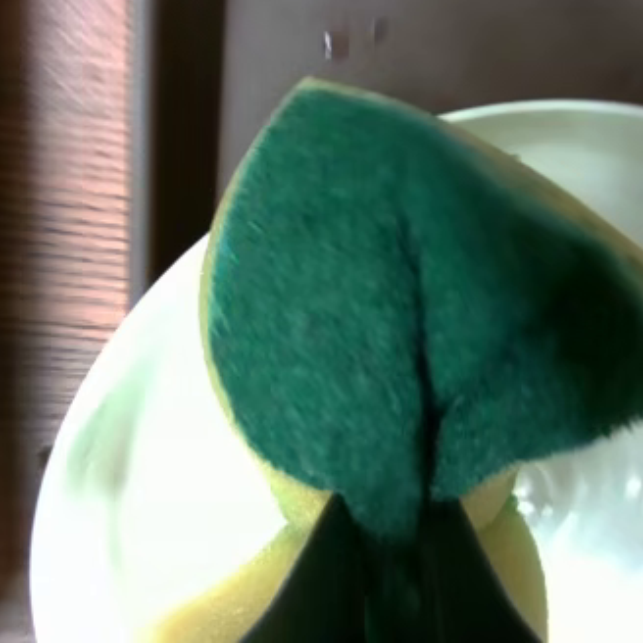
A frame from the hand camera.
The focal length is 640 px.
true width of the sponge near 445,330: 6 cm.
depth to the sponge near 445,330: 8 cm.
